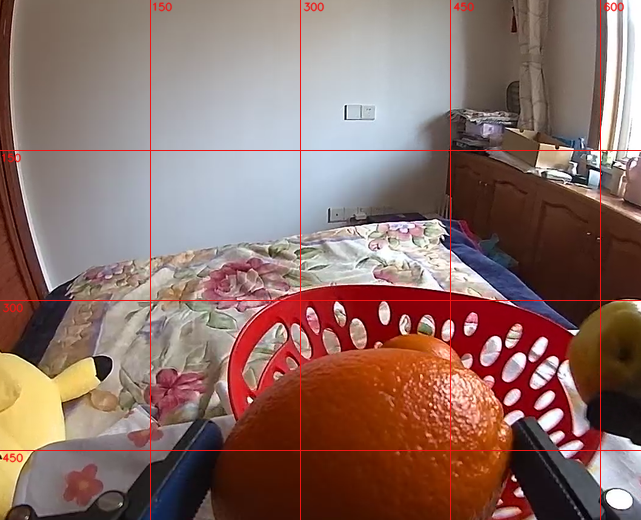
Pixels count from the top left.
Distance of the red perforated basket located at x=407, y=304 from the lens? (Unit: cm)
32.7 cm
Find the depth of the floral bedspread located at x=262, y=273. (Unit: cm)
114.1 cm
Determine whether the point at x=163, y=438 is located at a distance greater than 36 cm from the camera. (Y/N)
N
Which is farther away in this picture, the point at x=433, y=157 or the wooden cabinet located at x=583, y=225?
the point at x=433, y=157
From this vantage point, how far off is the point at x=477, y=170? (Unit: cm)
191.4 cm
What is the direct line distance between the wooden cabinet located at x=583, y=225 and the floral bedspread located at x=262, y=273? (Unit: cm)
125.7 cm
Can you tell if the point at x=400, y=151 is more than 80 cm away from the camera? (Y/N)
Y
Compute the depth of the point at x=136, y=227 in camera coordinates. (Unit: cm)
189.8 cm
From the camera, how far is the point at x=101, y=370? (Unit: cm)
62.9 cm
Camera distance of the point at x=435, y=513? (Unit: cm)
6.4 cm
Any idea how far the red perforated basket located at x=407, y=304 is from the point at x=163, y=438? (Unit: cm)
25.1 cm
